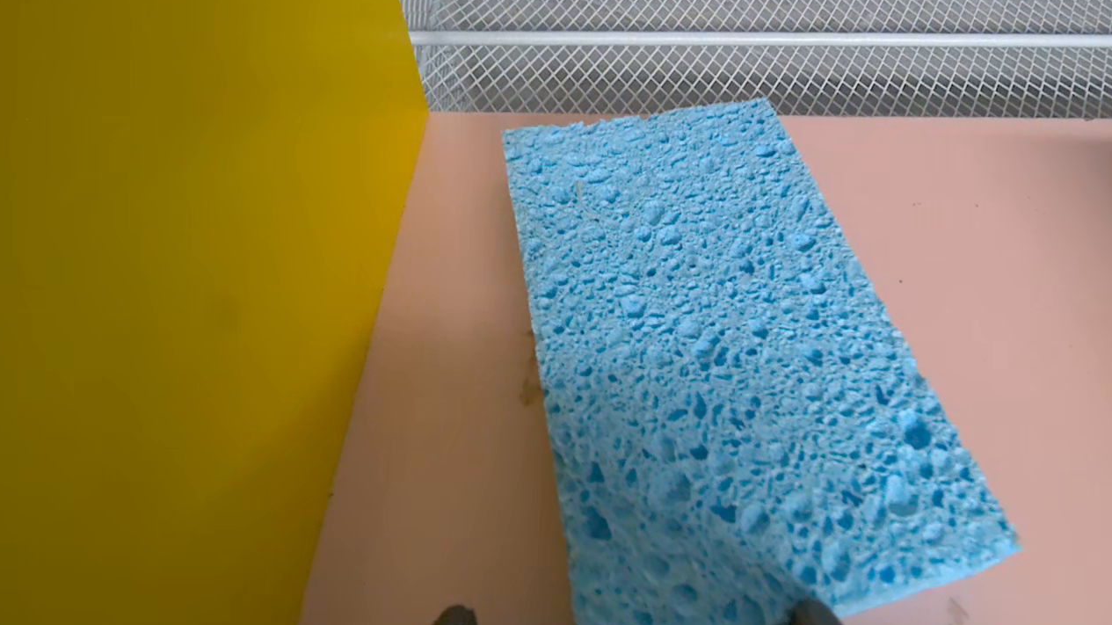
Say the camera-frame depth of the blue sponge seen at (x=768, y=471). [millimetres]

Somewhere near 103mm.

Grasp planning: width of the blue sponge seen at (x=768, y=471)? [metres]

About 0.071m.

